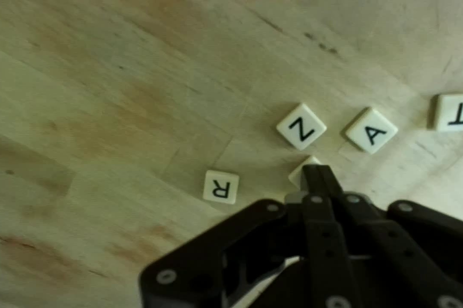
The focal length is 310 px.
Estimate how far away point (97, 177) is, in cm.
18.3
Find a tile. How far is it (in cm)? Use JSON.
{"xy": [302, 127], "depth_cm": 15.9}
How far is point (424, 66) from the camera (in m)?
0.15
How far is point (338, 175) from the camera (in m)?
0.18
